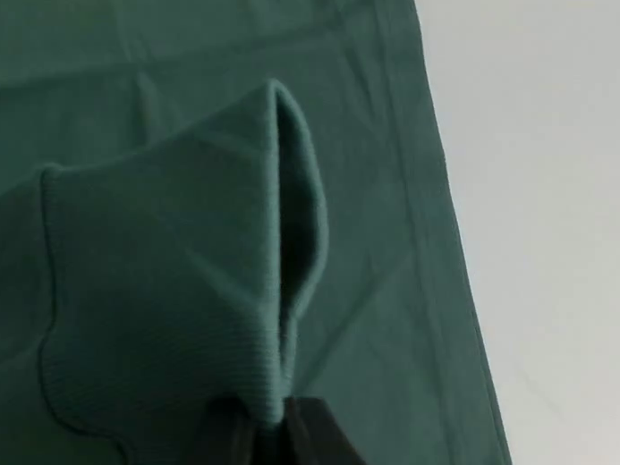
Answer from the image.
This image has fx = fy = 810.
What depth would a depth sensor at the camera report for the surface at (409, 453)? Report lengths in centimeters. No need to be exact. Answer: 37
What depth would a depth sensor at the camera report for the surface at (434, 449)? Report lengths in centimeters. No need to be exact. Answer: 37
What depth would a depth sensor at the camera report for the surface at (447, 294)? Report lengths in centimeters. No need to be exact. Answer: 39
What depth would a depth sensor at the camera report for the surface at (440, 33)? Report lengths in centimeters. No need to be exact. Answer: 44
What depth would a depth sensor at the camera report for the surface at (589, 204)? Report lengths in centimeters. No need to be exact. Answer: 41
